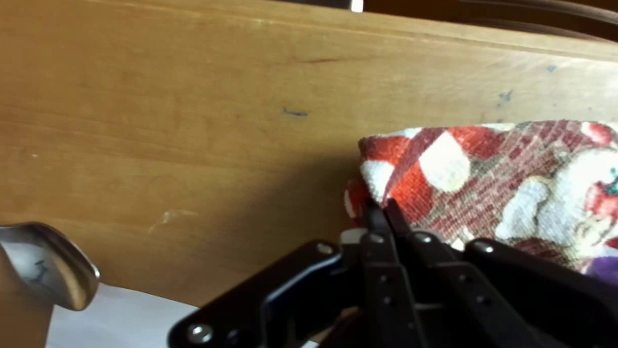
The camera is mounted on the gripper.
Question: Compute the depth of the surface at (5, 341) in camera coordinates.
Answer: The surface at (5, 341) has a depth from the camera of 23.7 cm.

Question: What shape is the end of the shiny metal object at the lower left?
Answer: The end of the shiny metal object is rounded.

Question: Guess how far the surface at (167, 86) is from the lens.
Answer: In camera coordinates, the surface at (167, 86) has a depth of 21.5 cm.

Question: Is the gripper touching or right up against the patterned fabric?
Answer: Yes, the gripper is right at the patterned fabric.

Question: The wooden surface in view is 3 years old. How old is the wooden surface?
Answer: The wooden surface is 3 years old.

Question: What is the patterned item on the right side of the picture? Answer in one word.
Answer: Cloth

Question: Does the camera see the surface at (320, 132) at a greater distance than the cloth at (474, 179)? (yes/no)
Answer: Yes

